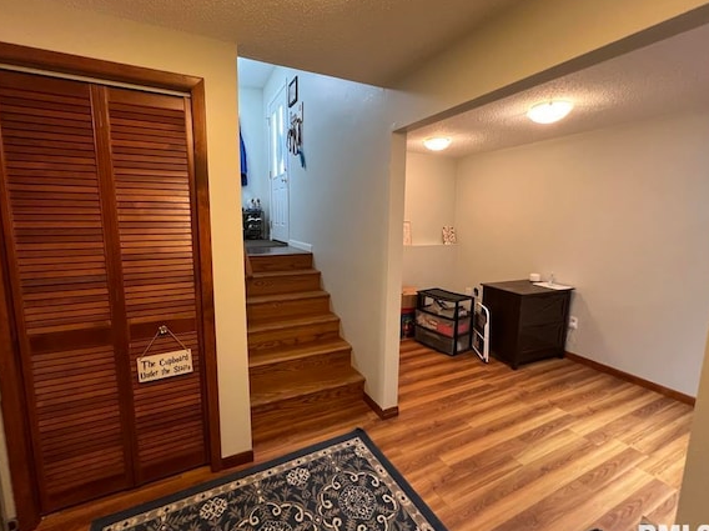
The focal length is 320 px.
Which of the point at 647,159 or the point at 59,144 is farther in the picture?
the point at 647,159

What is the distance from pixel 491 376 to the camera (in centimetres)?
305

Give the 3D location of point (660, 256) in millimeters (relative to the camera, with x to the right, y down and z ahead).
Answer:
(2505, -76, 2758)

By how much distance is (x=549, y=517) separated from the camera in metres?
1.63

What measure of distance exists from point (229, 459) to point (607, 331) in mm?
3363

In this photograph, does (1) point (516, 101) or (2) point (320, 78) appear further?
(2) point (320, 78)

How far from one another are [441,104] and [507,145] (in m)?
2.39

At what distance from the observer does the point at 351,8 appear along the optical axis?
132 cm

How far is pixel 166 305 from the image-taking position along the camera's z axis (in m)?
1.64

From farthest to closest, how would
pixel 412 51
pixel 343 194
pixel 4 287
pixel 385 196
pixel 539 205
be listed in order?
pixel 539 205 > pixel 343 194 > pixel 385 196 > pixel 412 51 > pixel 4 287

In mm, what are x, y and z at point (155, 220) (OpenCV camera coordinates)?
(-982, -223, 1559)

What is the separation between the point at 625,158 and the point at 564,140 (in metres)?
0.57

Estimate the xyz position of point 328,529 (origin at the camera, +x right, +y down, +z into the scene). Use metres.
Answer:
(-0.12, 1.20, 1.50)

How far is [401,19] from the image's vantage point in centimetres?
141

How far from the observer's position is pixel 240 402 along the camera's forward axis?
6.16ft

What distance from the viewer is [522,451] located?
208 centimetres

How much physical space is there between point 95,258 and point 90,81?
781 mm

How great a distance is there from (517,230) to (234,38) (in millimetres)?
3384

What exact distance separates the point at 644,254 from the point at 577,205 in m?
0.69

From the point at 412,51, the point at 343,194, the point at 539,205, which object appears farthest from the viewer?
the point at 539,205

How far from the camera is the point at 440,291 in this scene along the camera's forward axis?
3840mm

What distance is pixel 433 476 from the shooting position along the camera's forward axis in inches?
73.1

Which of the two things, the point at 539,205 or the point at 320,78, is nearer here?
the point at 320,78
